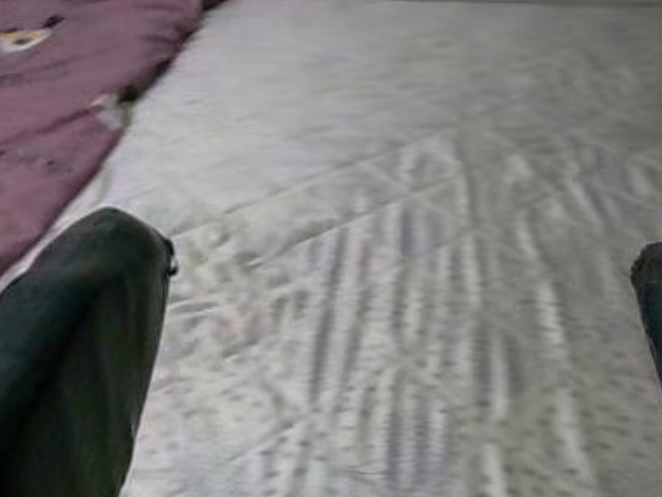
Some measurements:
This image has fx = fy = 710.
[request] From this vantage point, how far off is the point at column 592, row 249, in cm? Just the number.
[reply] 73.6
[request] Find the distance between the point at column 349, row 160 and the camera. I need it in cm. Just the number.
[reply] 88.8
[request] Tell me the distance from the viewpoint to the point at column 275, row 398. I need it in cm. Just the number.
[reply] 58.0
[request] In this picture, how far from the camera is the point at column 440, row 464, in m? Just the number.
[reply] 0.526
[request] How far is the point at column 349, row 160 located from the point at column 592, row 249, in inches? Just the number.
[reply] 12.3
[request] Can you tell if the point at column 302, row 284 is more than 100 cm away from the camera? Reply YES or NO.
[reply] NO.
